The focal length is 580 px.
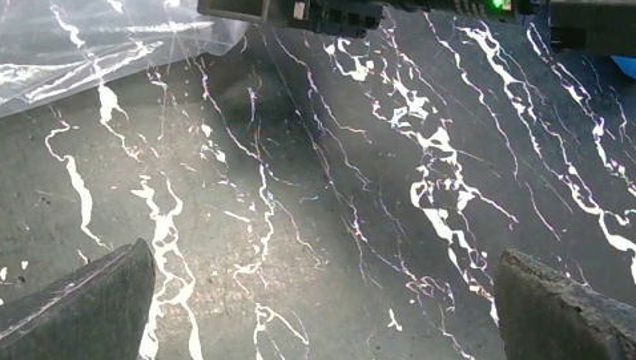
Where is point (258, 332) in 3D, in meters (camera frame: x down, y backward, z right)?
(0.097, -0.363, -0.037)

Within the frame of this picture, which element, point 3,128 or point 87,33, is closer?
point 3,128

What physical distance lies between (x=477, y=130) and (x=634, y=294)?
0.181 m

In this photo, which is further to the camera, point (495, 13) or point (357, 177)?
point (357, 177)

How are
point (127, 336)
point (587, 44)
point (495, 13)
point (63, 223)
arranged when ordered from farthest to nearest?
1. point (63, 223)
2. point (495, 13)
3. point (587, 44)
4. point (127, 336)

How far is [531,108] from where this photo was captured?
49.4 cm

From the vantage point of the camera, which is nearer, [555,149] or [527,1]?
[527,1]

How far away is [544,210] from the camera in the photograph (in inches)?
18.01

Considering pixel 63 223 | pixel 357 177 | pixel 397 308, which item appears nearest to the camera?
pixel 63 223

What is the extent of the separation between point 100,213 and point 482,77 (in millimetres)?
325

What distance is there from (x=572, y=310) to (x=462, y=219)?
34.1 centimetres

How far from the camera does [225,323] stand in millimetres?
359

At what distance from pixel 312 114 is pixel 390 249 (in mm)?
115

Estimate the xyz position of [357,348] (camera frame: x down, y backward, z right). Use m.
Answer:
(0.111, -0.376, 0.026)

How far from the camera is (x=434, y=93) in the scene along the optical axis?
471mm

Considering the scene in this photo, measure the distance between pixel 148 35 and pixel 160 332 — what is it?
212mm

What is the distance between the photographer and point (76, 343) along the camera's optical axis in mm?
106

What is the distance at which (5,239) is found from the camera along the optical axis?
34.3 cm

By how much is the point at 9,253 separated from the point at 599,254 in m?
0.425

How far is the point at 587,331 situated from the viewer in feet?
0.303

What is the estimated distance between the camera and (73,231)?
1.165ft

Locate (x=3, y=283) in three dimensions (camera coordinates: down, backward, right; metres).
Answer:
(0.060, -0.334, -0.183)

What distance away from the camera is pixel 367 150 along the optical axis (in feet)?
1.424
